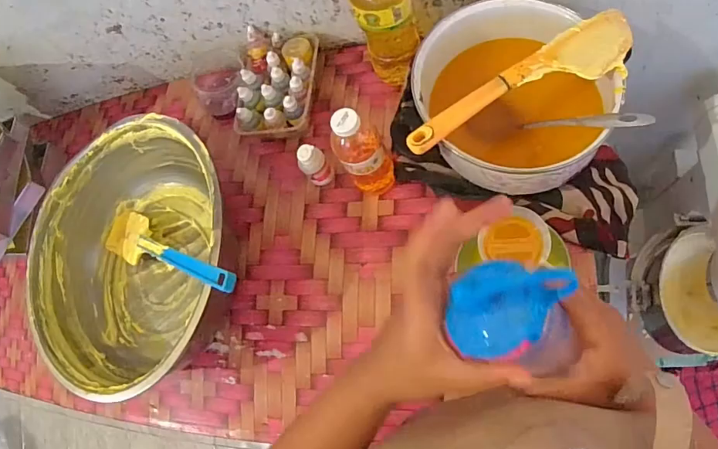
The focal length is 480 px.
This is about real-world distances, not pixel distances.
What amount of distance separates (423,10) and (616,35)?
279 mm

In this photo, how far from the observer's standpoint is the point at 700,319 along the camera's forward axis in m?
0.826

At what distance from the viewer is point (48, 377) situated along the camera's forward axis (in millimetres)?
736

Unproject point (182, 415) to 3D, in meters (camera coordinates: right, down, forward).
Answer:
(-0.278, 0.279, 0.642)

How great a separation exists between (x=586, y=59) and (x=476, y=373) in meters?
0.412

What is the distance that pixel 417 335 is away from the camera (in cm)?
28.2

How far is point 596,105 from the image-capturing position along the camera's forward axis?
55.4cm

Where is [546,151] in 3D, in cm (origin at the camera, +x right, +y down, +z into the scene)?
(24.0, -9.7, 57.6)

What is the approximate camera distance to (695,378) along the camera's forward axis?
3.354 feet

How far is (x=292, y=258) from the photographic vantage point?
0.658 metres

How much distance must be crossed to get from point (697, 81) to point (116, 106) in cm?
117.9

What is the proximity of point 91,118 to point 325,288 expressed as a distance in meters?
0.681

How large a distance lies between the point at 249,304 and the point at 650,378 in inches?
20.99

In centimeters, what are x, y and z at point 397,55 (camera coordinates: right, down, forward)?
(4.8, -23.5, 63.1)

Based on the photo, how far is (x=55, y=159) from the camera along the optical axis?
83.3 cm

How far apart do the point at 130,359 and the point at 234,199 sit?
302mm

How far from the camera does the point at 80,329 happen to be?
663 mm

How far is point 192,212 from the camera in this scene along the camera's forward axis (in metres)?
0.715
